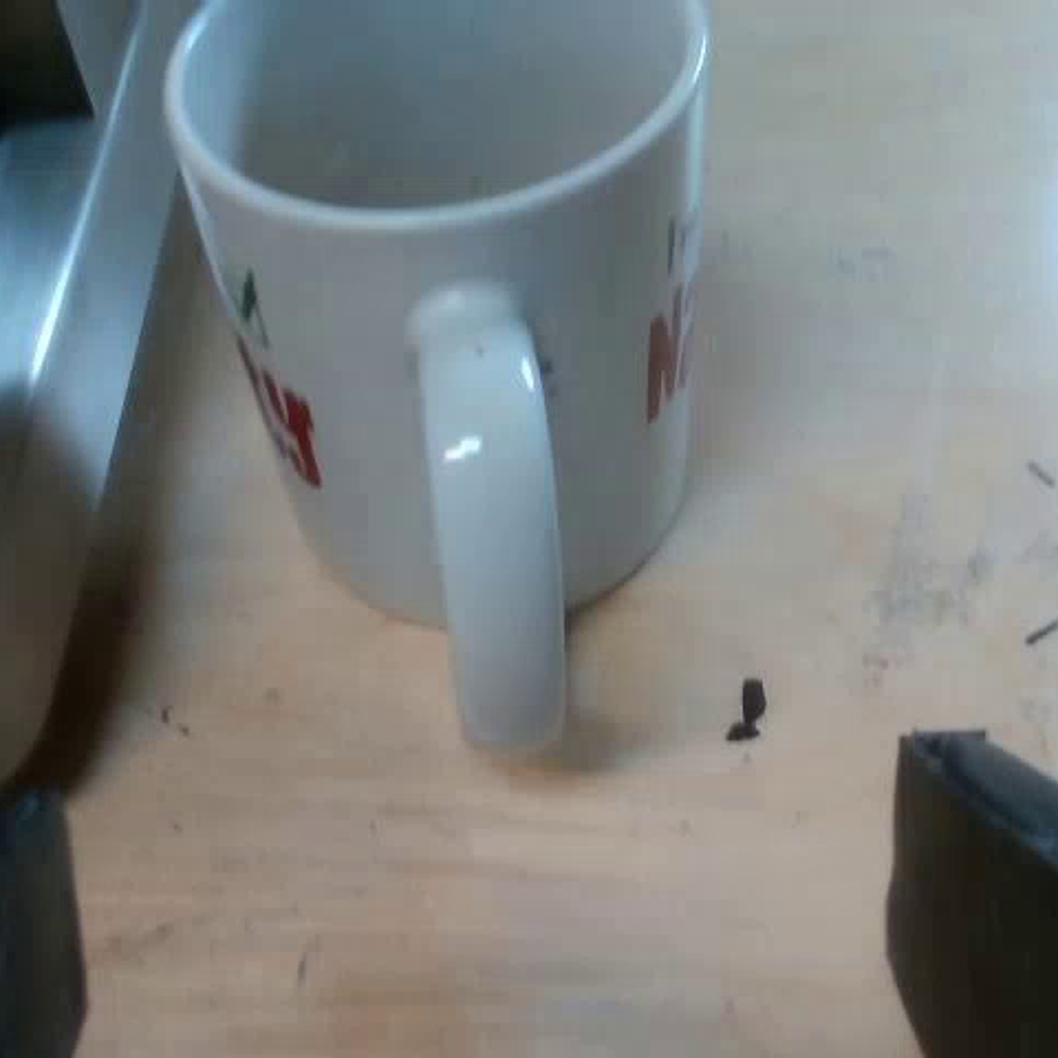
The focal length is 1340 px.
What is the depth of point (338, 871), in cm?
22.8
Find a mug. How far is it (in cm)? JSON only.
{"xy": [474, 265], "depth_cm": 18.5}
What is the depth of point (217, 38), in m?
0.216
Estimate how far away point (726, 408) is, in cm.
28.3
